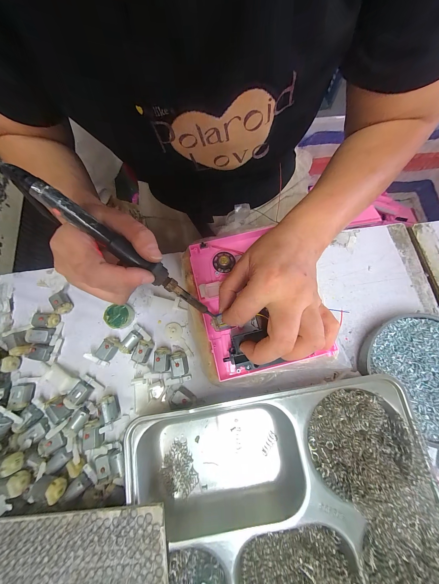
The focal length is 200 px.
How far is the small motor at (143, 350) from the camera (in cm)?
25.1
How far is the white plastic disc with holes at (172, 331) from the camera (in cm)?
26.2
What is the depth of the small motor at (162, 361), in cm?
24.5
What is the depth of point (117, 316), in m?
0.255
